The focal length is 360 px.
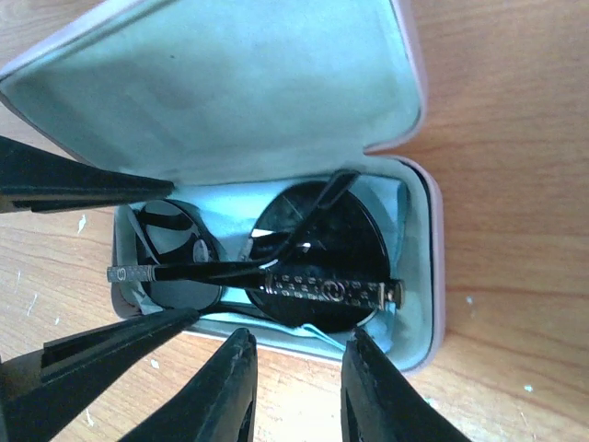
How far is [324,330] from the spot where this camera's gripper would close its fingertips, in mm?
35

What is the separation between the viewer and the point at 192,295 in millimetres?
161

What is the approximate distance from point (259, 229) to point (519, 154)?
0.300ft

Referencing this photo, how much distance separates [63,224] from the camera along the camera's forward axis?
9.77 inches

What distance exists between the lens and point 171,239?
0.167 metres

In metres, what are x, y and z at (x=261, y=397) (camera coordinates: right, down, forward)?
(-0.014, 0.076, 0.153)

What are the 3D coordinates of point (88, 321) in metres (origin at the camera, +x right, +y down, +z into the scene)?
(-0.129, 0.064, 0.224)

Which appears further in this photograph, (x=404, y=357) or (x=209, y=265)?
(x=209, y=265)

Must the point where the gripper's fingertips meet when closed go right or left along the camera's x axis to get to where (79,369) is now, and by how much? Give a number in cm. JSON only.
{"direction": "left", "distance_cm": 7.0}

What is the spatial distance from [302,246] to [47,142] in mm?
243

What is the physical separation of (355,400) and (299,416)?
7.5 cm

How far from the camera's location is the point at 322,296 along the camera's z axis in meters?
0.119

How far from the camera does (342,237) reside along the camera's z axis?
0.398 ft

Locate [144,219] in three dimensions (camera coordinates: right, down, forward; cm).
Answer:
(-7.4, 0.0, 17.6)

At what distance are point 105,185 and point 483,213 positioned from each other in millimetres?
131

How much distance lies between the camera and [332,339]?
5.01 inches

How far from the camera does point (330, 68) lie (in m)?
0.109

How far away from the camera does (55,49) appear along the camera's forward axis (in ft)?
0.388

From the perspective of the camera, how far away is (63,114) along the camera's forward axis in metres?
0.147

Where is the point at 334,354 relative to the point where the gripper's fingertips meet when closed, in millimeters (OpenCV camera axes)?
(13, 15, 31)

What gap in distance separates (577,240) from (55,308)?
29.1cm

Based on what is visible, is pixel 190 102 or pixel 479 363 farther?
pixel 190 102

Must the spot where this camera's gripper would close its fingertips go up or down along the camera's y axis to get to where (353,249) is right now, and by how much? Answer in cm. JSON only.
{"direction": "up", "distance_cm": 2.3}

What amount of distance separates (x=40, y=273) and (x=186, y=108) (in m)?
0.206
